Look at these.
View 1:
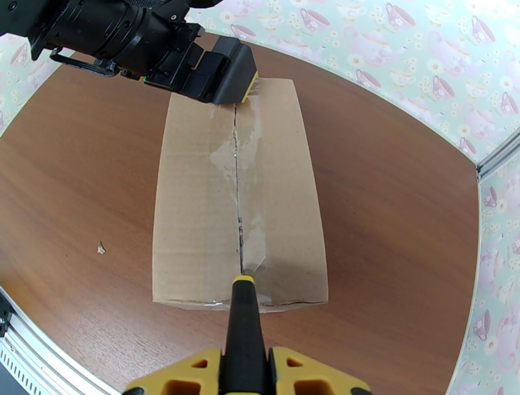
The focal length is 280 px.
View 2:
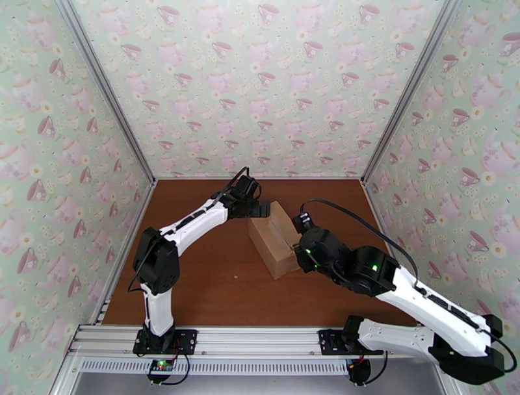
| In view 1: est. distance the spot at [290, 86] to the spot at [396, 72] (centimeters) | 39.6 |
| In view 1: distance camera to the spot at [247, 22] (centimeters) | 52.1 |
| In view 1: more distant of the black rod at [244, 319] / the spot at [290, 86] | spot at [290, 86] |
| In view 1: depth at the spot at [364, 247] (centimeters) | 38.5 |
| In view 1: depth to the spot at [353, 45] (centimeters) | 46.9 |
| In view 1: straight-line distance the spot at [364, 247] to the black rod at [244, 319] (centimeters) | 33.6 |
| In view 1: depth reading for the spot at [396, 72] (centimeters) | 47.0 |
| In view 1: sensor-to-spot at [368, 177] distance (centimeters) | 43.0 |
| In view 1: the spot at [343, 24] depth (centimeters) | 43.3 |
